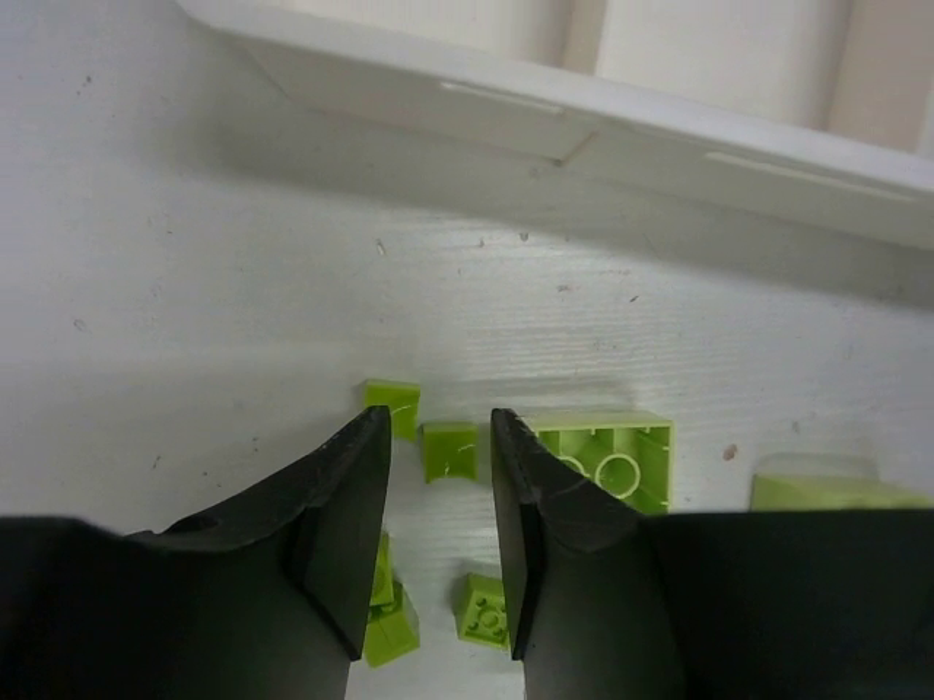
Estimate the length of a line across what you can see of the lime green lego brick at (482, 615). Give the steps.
Physical span ≈ 1.9 cm
Opposite edges: (482, 576), (482, 643)
Span in the image = 643 − 576 = 67 px
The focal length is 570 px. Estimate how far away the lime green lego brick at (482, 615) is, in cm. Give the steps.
Distance from the camera = focal length × physical span / span in the image = 570 × 1.9 / 67 = 16.2 cm
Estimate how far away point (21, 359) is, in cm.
16.2
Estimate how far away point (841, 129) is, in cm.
17.2
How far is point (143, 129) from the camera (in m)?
0.161
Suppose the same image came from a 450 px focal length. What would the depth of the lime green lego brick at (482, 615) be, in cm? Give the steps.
Distance from the camera = focal length × physical span / span in the image = 450 × 1.9 / 67 = 12.8 cm
